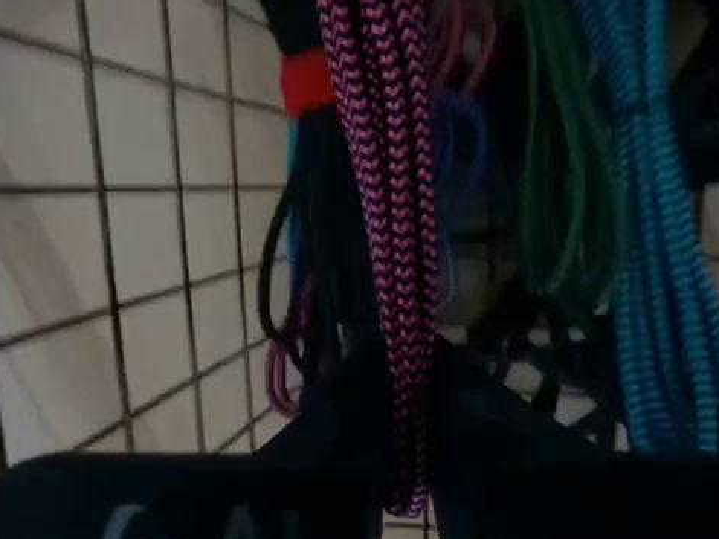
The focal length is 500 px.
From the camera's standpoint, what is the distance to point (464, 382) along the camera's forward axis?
80 millimetres

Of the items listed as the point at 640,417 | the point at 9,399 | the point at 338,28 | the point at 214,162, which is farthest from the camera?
the point at 9,399

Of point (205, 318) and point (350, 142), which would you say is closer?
point (350, 142)

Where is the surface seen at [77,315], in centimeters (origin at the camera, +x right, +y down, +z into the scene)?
(-13.1, 2.1, 22.8)

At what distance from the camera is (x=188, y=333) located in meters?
0.222

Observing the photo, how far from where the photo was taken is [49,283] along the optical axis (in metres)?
0.228

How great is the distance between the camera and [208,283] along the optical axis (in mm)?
216

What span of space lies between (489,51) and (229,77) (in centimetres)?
10.6

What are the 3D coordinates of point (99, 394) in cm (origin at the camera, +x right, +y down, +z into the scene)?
(-12.3, 6.0, 23.4)

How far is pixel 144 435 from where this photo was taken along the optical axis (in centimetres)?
23.4

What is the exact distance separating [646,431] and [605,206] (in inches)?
2.09

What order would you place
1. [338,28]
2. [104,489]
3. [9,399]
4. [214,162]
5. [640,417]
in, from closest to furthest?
[104,489] < [338,28] < [640,417] < [214,162] < [9,399]

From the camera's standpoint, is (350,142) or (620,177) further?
(620,177)

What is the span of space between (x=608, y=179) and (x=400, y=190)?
61 millimetres

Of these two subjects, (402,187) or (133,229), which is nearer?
(402,187)

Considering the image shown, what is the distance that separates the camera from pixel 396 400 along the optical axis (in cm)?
8.9

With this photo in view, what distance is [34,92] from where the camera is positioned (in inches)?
8.41

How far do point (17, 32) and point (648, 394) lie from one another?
0.875 feet

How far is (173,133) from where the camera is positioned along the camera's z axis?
0.682 ft

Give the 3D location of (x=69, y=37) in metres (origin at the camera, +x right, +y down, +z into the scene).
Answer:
(-0.121, -0.097, 0.207)

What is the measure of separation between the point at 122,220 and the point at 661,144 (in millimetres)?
203

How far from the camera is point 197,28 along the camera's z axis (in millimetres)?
199

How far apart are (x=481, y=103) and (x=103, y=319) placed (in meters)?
0.188
